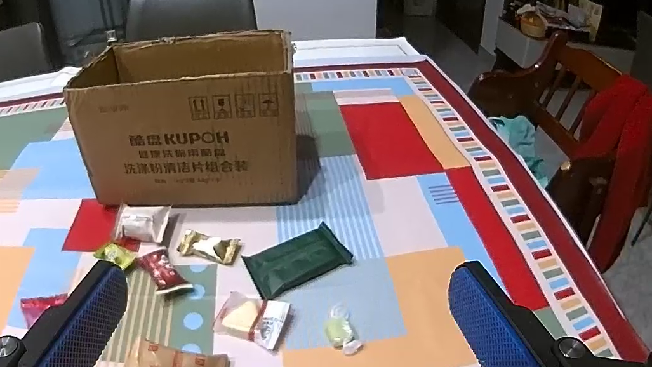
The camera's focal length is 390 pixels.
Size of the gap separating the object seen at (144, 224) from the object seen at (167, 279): 2.2 centimeters
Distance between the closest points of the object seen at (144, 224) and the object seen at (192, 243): 2.1 centimeters
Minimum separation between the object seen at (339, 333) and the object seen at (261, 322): 3.2 centimeters
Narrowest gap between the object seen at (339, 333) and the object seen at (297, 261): 3.7 centimeters
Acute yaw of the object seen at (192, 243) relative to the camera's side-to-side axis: 11 deg
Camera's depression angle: 40 deg
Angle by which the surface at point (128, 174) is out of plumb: 1 deg
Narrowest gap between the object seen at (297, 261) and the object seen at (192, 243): 1.3 centimeters
